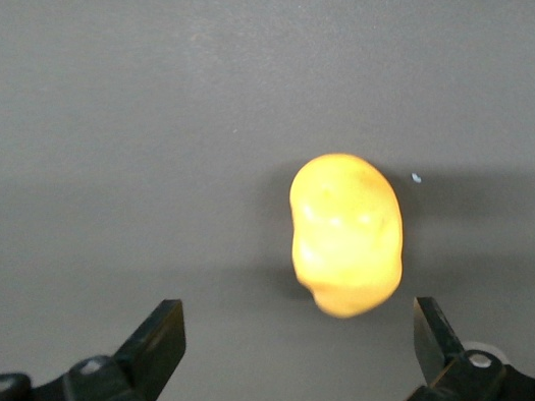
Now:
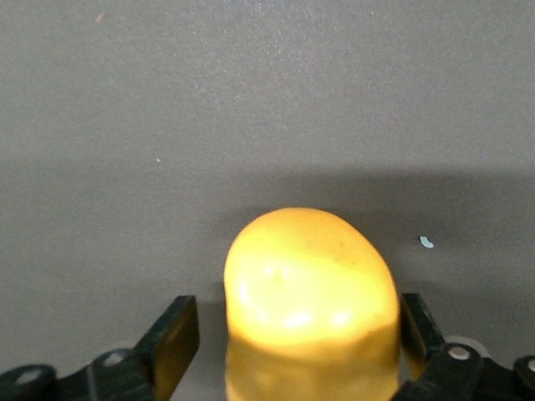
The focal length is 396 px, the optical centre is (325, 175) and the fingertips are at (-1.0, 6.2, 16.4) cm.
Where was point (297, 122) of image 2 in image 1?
[327, 102]
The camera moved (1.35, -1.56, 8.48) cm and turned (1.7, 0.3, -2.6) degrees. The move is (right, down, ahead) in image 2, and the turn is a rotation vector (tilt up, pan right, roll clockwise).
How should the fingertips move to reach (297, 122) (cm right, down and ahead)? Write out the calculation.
Match in image 1: (327, 102)
Lens distortion: small
With the camera's turn undone = (327, 102) rotated by (-1.7, -0.3, 2.6) degrees = (328, 114)
Disparity in x = 328 - 297 = 31 px
Pixels from centre = 328 - 325 = 3 px
Depth = (focal length * move right - pixels from centre * move ahead) / disparity = (396 * 1.35 - 3 * 8.48) / 31 = (534.6 - 25.44) / 31 = 509.16 / 31 = 16.4 cm
Right of the camera = (x - centre x) * depth / focal length = (297 - 325) * 16.4 / 396 = -1.2 cm
Down from the camera = (y - centre y) * depth / focal length = (122 - 175) * 16.4 / 396 = -2.2 cm
Offset = (right, down, depth) - fingertips = (-1.2, -2.2, 16.4) - (-1.0, 6.2, 16.4) = (-0.2, -8.4, 0.0) cm
Between the fingers? no
